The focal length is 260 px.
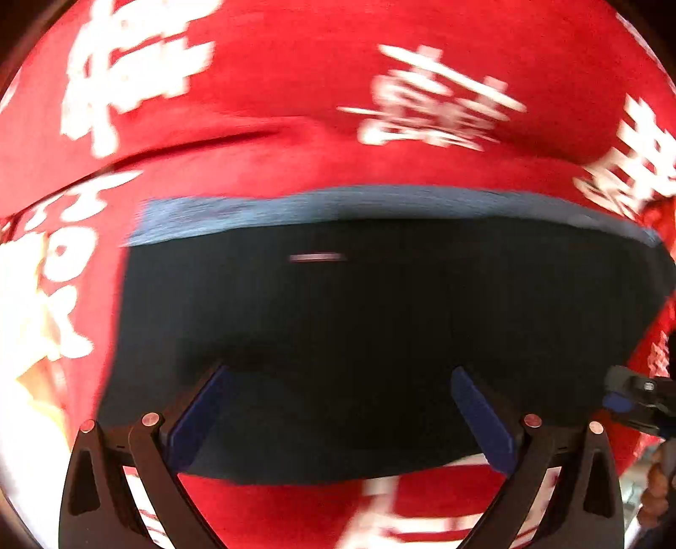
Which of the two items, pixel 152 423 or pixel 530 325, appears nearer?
pixel 152 423

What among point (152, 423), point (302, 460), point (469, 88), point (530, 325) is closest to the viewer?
point (152, 423)

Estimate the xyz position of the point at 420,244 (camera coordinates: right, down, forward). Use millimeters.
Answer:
(55, -20, 167)

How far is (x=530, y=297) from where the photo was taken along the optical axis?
0.524ft

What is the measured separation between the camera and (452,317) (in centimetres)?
15.2

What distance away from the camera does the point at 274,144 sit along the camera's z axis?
0.747ft

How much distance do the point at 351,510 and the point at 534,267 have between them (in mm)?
231

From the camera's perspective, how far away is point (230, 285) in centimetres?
14.6

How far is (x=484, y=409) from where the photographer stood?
0.220ft

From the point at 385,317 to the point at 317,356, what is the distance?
0.148ft

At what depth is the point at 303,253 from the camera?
15.6cm

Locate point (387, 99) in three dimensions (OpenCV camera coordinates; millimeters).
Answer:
(50, -181, 221)

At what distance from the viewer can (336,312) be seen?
148 millimetres

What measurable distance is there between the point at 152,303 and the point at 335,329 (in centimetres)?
12.3

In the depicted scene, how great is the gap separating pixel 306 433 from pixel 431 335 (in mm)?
93

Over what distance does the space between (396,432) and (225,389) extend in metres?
0.095

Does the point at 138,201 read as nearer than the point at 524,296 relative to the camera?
No

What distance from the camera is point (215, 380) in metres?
0.095

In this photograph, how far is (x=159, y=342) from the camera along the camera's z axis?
13.5 centimetres

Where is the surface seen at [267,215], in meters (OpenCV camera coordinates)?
(-0.043, -0.036, 0.152)

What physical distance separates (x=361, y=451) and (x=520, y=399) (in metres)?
0.115

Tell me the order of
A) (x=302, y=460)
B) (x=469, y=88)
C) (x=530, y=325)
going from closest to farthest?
(x=302, y=460)
(x=530, y=325)
(x=469, y=88)

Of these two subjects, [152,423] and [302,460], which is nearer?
[152,423]
